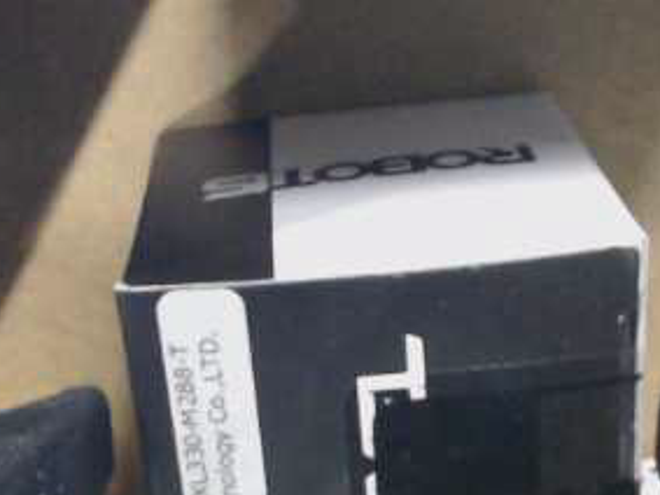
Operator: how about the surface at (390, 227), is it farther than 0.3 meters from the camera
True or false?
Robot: False.
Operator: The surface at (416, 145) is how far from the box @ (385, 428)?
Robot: The straight-line distance between the box @ (385, 428) and the surface at (416, 145) is 0.038 meters.
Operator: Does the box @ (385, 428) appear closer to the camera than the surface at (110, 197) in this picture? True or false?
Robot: True.
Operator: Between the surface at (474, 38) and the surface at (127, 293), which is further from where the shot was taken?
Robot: Between the surface at (474, 38) and the surface at (127, 293), the one that lies farther from the camera is the surface at (474, 38).
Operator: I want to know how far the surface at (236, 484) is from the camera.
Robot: The surface at (236, 484) appears at a camera distance of 0.140 meters.
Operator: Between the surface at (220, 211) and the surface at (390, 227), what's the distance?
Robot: The surface at (390, 227) lies at a distance from the surface at (220, 211) of about 0.019 meters.
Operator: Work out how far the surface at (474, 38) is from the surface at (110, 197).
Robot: Measured in 3D, the distance from the surface at (474, 38) to the surface at (110, 197) is 0.048 meters.
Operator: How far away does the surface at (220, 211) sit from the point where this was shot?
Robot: The z-distance from the camera to the surface at (220, 211) is 0.151 meters.
